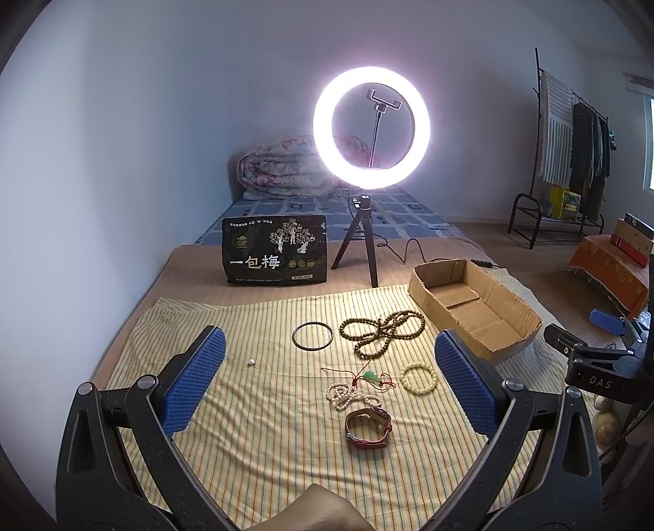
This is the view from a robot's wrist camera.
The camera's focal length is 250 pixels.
Is the tiny white bead @ [251, 362] the wrong answer to 'which is more to the left in this image, the tiny white bead @ [251, 362] or the red-strapped watch?'
Answer in JSON. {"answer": "no"}
If the camera image were flipped horizontally, on which side of the tiny white bead @ [251, 362] would the red-strapped watch appear, left or right? Answer in JSON. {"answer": "left"}
